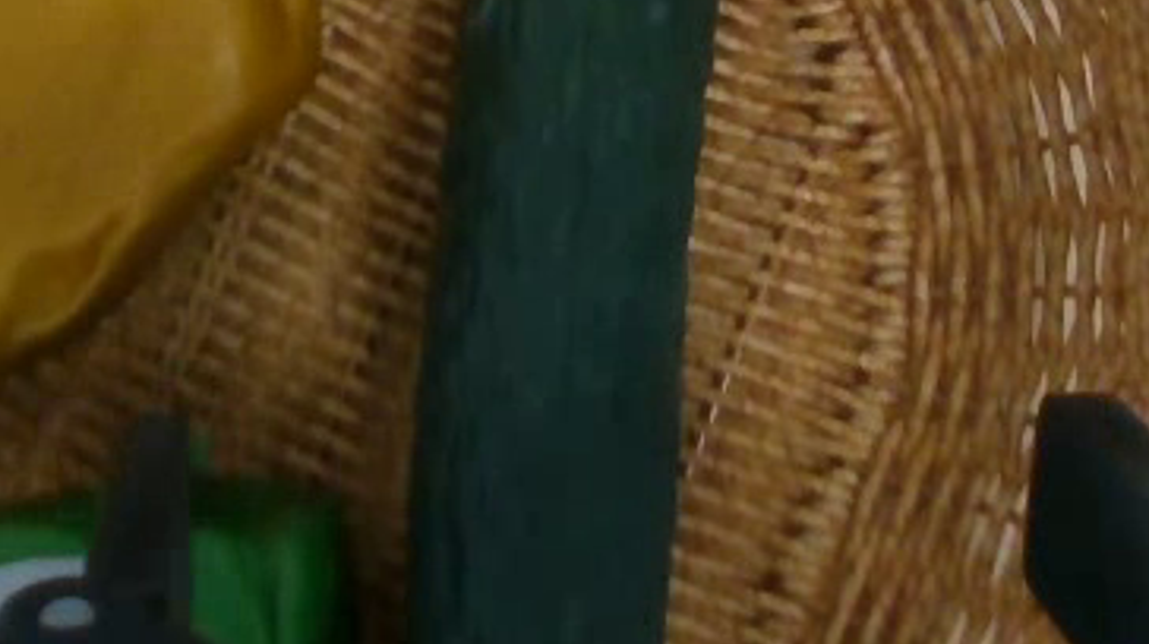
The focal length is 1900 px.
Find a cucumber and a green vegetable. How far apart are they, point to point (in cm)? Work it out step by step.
Cucumber: pixel (557, 247), depth: about 27.9 cm
Green vegetable: pixel (228, 579), depth: about 26.7 cm
Difference in the image plane: about 6.6 cm
Depth difference = 27.9 - 26.7 = 1.2 cm
Total distance = sqrt(difference in the image plane^2 + depth difference^2) = sqrt(6.6^2 + 1.2^2) = 6.7 cm
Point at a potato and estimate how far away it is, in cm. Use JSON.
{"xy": [58, 118], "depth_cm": 28.9}
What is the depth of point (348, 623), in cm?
30.3
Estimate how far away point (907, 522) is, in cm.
30.3
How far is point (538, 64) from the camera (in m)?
0.286
